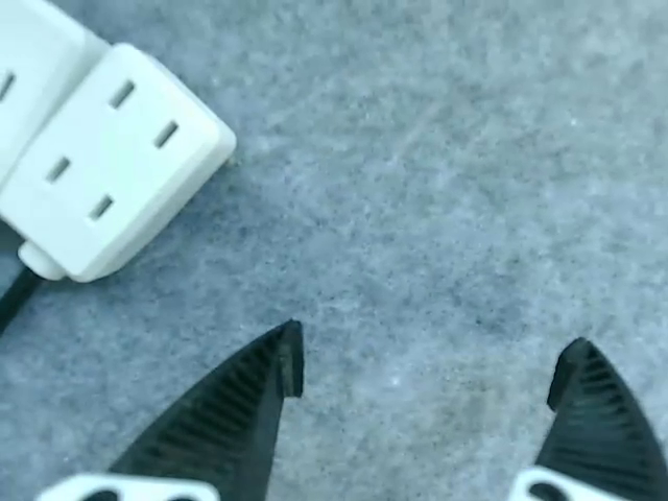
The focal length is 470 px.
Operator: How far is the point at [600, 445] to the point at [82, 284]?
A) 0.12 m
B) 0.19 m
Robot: A
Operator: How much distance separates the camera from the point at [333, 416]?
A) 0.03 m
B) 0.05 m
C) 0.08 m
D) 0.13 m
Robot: D
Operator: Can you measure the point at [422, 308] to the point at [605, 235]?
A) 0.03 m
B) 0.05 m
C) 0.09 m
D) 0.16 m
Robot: B
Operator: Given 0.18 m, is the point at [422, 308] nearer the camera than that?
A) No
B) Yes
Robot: B
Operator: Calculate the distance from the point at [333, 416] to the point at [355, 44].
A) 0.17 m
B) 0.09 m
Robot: B
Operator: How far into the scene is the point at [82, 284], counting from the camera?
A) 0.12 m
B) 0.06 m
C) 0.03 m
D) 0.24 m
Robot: A
